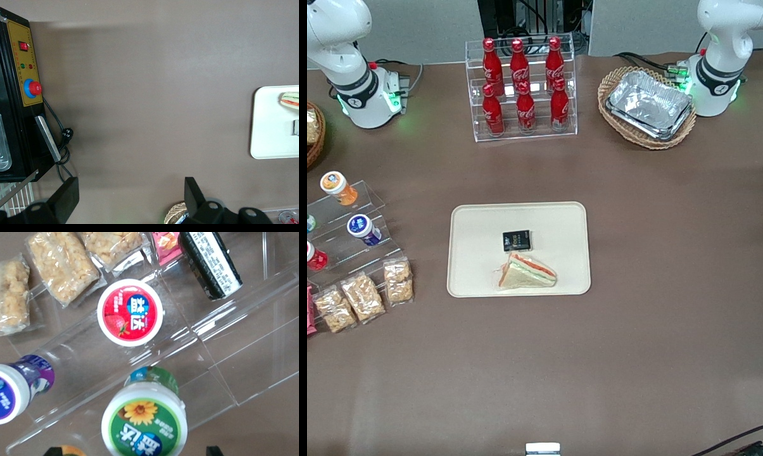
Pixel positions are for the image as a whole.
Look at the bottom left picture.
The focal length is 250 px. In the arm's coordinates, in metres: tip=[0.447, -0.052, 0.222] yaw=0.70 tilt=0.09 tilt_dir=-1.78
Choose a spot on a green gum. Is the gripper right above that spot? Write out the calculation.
Green gum: pixel (144, 425)
Going straight down, the gripper lands at: (137, 447)
Gap right in the picture ≈ 0.005 m
Gap up in the picture ≈ 0.015 m
Picture right, in the arm's axes = (cos(yaw), sin(yaw)) = (cos(0.70), sin(0.70)) = (0.765, 0.644)
Picture up, in the arm's axes = (-sin(yaw), cos(yaw)) = (-0.644, 0.765)
Move = gap right × picture right + gap up × picture up = 0.005 × (0.765, 0.644) + 0.015 × (-0.644, 0.765) = (-0.006, 0.015) m
Target = tip + move = (0.447, -0.052) + (-0.006, 0.015) = (0.441, -0.037) m
Length of the move = √((-0.006)² + 0.015²) = 0.016 m
Lined up (within 0.02 m)? 0.016 < 0.02, so yes
